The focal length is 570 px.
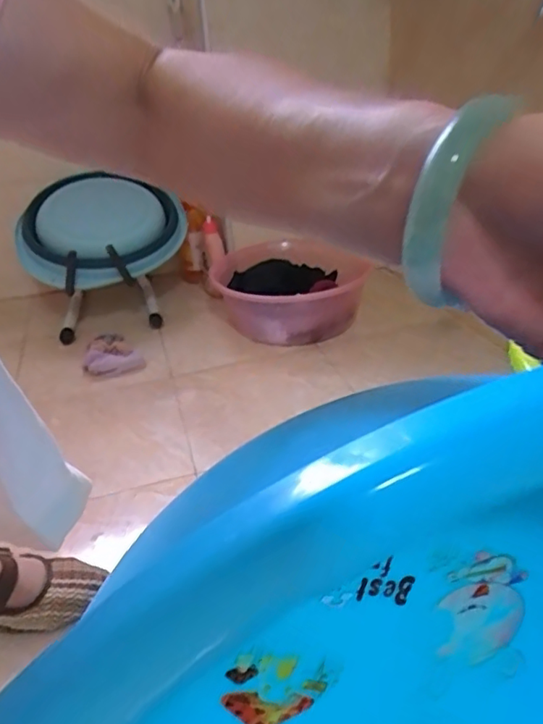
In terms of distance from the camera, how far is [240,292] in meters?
1.088

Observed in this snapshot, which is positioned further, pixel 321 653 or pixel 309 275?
pixel 309 275

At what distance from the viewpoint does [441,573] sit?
0.346 metres

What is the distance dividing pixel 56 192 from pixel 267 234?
0.471 metres

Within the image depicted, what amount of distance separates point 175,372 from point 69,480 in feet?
2.225

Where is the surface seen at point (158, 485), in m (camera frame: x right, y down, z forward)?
(-0.162, 0.177, 0.812)

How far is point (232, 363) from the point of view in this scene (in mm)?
1105

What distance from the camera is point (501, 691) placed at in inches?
15.16

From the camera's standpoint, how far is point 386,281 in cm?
137.1

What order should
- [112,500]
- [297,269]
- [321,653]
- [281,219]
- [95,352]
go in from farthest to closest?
1. [297,269]
2. [95,352]
3. [112,500]
4. [321,653]
5. [281,219]

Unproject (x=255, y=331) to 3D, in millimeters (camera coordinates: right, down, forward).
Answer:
(-32, -63, 1161)

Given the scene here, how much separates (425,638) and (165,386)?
76.9cm

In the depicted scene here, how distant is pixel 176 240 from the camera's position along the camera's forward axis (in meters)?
1.301

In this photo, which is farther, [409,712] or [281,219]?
[409,712]

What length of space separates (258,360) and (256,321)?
0.257ft

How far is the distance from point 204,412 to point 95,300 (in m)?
0.522

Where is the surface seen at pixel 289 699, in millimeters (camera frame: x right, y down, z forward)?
(11, 208, 349)

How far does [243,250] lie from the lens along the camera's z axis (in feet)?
4.329

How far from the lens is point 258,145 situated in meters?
0.251

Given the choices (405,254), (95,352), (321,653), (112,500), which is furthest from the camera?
(95,352)

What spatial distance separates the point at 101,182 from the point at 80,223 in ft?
0.389

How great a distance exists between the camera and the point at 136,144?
1.002 feet

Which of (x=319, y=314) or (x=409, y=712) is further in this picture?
(x=319, y=314)
